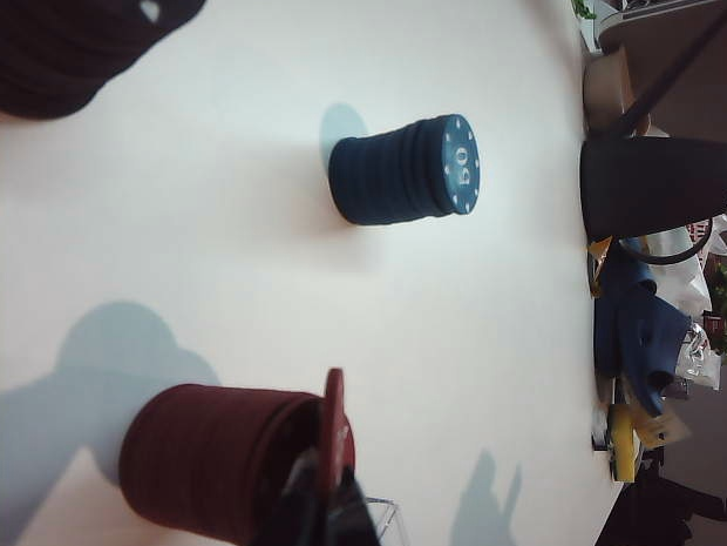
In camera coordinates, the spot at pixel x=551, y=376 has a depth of 0.55 meters.
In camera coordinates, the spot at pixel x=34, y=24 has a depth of 0.09 meters.
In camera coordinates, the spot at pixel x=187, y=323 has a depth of 0.16 meters.
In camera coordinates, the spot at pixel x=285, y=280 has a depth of 0.20 meters.
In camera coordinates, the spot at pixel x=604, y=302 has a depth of 0.78 meters.
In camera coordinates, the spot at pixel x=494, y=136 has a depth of 0.41 meters.
